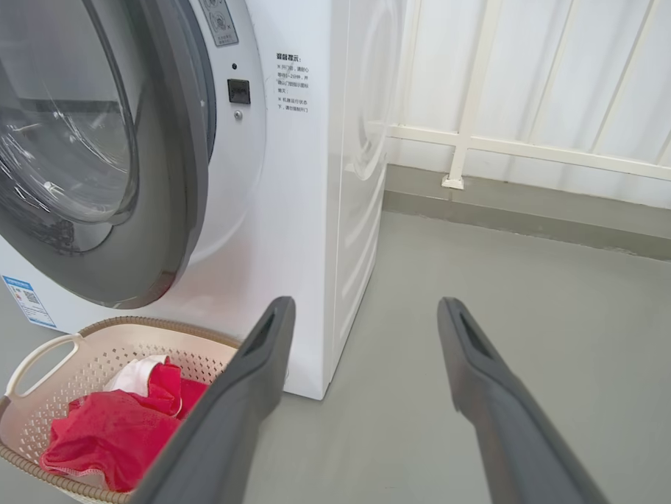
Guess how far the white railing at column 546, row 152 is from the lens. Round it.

About 104 cm.

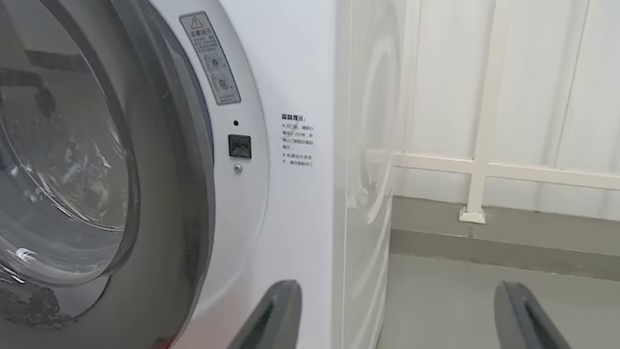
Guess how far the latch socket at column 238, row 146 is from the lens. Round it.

About 49 cm.

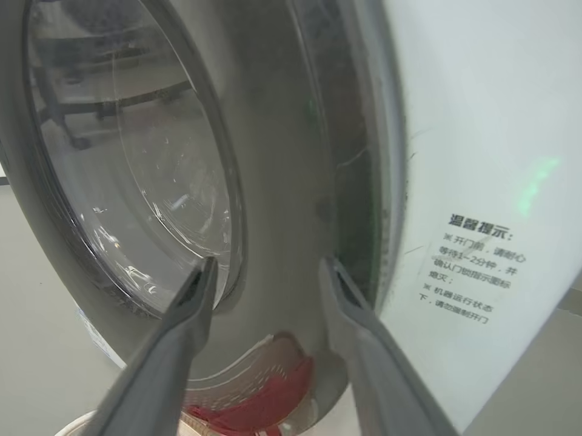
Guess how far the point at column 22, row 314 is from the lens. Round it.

About 65 cm.

